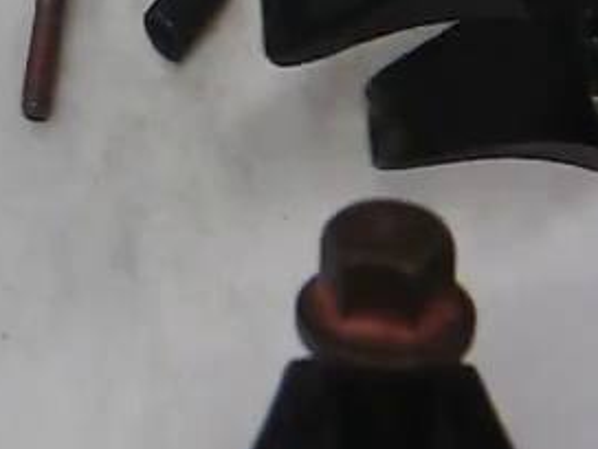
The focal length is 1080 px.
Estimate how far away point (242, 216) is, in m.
0.304
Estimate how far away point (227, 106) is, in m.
0.318
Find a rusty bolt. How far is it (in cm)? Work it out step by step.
Position in the image: (388, 282)
Edge pixels: (385, 201), (385, 364)
Apparent size = 364 − 201 = 163 px
Actual size ≈ 1.6 cm
Distance = focal length × actual size / apparent size = 1080 × 1.6 / 163 = 10.6 cm
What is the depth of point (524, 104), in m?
0.272
